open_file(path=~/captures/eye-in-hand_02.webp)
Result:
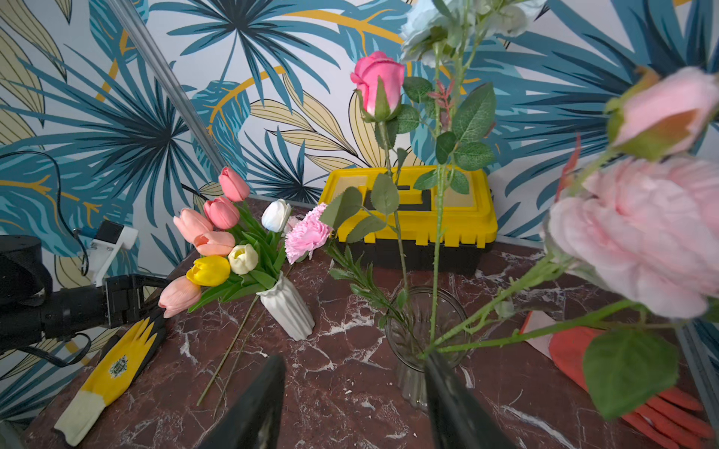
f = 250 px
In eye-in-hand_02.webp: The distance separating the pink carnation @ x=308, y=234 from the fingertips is 161 mm.
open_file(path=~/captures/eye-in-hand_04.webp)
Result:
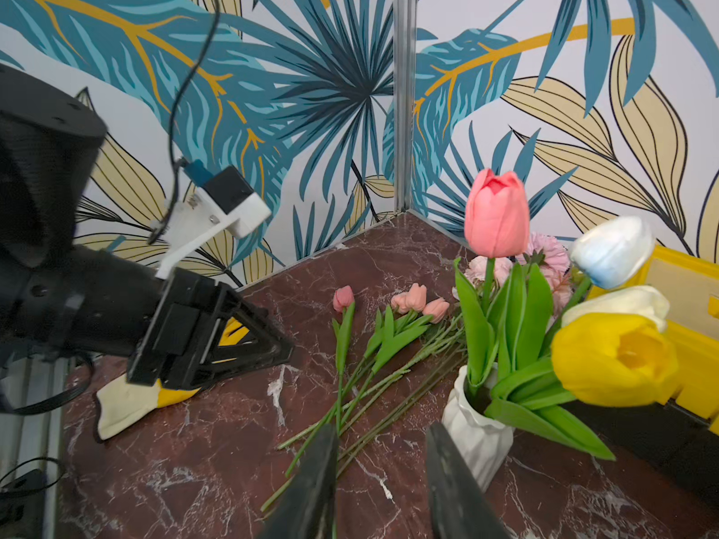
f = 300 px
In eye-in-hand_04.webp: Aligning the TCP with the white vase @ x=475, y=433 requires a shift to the right.
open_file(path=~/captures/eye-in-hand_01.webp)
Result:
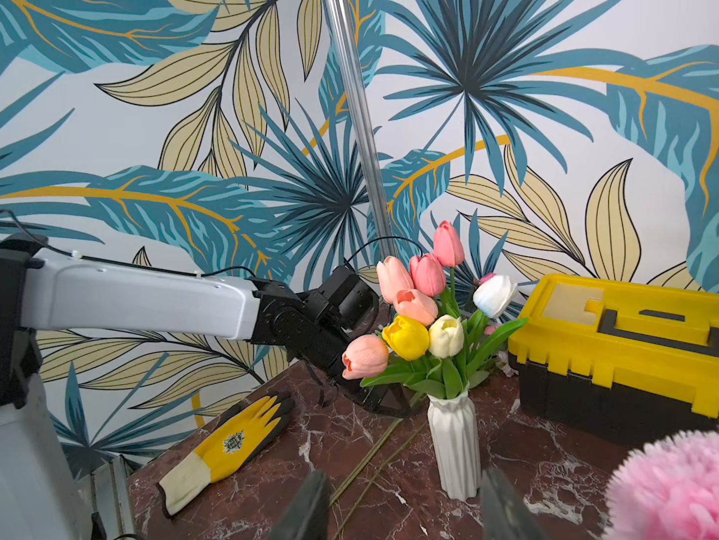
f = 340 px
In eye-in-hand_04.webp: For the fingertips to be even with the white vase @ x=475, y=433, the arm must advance 97 mm.
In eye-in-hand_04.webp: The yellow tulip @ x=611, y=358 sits 86 mm from the gripper's fingertips.
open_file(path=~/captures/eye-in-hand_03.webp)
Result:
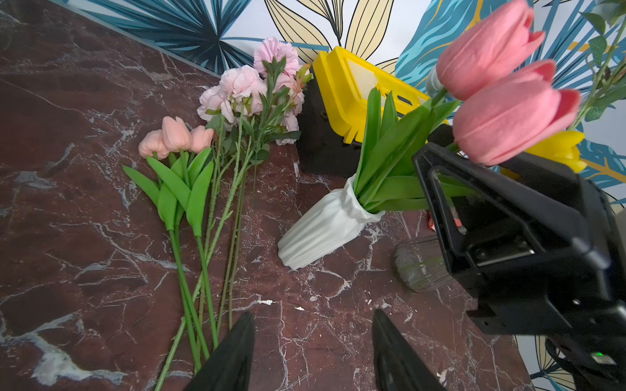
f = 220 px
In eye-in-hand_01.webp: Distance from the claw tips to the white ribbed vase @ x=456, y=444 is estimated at 351 mm.
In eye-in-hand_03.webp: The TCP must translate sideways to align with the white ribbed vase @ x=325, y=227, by 14 mm right.
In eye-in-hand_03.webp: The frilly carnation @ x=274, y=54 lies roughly 383 mm from the fingertips.
